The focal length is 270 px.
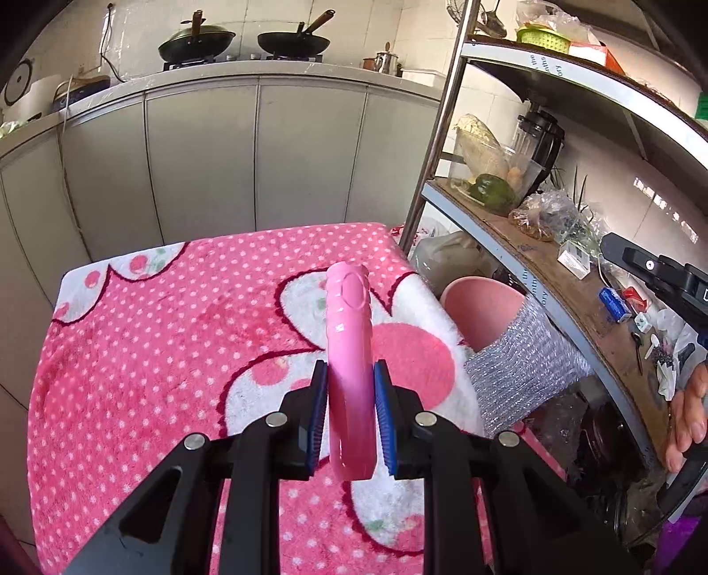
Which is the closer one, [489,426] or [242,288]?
[489,426]

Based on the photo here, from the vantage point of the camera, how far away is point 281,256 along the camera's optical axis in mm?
344

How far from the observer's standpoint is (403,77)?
94.6 centimetres

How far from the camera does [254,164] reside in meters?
0.848

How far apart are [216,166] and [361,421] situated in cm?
98.3

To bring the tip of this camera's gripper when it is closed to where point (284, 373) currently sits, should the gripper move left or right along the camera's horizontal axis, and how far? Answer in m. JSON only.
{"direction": "left", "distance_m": 0.061}

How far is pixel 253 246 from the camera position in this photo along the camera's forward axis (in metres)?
0.342

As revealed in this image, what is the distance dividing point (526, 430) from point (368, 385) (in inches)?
8.31

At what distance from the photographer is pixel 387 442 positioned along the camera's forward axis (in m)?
0.076

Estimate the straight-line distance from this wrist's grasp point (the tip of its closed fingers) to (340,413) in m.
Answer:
0.025

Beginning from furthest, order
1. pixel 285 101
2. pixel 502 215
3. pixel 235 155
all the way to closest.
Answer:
pixel 235 155
pixel 285 101
pixel 502 215

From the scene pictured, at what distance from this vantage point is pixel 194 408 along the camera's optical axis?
190 mm

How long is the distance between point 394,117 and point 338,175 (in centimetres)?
33.4

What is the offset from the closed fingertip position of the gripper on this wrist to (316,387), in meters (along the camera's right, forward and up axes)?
(-0.013, -0.030, 0.002)

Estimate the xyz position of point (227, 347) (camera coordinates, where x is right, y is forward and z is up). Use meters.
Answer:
(-0.119, 0.241, -0.045)

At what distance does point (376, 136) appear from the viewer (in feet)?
3.089

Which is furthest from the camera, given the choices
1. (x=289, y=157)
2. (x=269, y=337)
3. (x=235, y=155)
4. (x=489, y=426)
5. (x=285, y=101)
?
(x=289, y=157)

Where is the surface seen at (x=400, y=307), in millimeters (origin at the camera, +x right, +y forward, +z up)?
(56, 318, -8)

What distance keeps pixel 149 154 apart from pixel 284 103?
0.498 metres

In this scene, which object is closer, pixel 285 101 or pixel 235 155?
pixel 285 101

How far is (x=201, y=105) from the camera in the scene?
611mm

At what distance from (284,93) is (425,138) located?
0.632 meters

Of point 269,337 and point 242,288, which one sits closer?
point 269,337

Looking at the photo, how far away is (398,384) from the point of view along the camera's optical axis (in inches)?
9.61

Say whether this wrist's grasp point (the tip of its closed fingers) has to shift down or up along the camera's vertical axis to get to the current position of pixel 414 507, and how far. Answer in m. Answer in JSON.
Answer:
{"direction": "down", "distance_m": 0.123}

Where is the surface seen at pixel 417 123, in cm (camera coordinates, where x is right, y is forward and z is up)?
(27.2, 94.7, 74.3)

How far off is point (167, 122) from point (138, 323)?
791 millimetres
